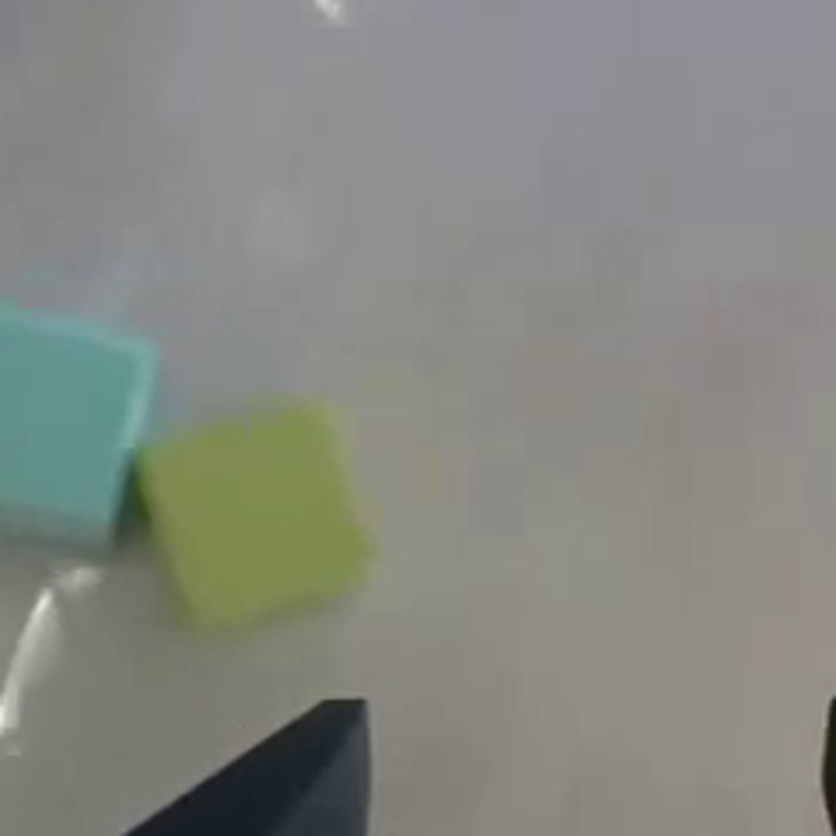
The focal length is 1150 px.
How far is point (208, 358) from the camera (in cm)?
20.2
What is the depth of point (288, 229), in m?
0.209
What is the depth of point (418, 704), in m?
0.208
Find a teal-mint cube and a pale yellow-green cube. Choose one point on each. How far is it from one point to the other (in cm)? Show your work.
Teal-mint cube: pixel (26, 414), depth ≈ 17.0 cm
Pale yellow-green cube: pixel (257, 515), depth ≈ 18.8 cm
Offset across the image ≈ 3.4 cm
Depth offset = 18.8 - 17.0 = 1.8 cm
Distance = √(offset across the image² + depth offset²) = √(3.4² + 1.8²) = 3.8 cm
